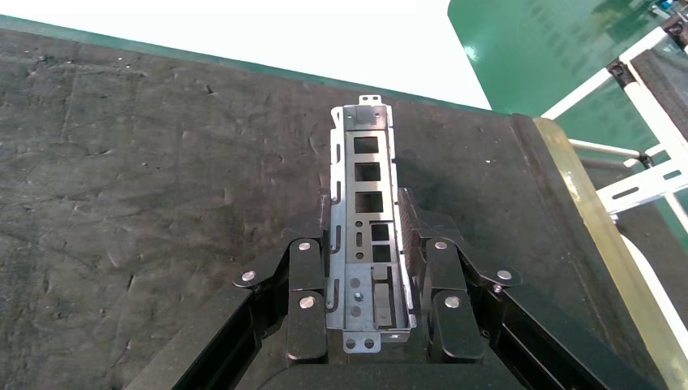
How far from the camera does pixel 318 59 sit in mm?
282

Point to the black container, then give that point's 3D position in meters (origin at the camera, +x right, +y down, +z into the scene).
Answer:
(146, 187), at (-0.087, -0.005, 0.154)

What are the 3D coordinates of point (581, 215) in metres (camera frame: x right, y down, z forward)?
(0.192, 0.013, 0.284)

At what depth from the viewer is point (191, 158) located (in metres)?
0.169

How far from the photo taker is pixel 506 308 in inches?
3.85

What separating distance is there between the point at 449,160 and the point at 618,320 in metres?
0.165

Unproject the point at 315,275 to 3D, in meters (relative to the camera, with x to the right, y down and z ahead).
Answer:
(-0.009, 0.023, 0.106)

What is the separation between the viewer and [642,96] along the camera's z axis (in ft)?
2.588

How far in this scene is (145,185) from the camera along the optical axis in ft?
0.506

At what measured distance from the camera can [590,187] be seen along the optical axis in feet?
1.003

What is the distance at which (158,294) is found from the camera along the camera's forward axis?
13.6cm

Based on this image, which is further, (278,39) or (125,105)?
(278,39)

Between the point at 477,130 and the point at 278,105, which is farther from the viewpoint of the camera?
the point at 477,130

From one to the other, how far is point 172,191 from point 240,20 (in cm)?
16.2

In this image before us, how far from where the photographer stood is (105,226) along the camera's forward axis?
0.140m

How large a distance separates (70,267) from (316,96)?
159 millimetres

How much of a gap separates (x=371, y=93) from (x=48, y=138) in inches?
7.36

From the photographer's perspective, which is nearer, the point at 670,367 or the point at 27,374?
the point at 27,374
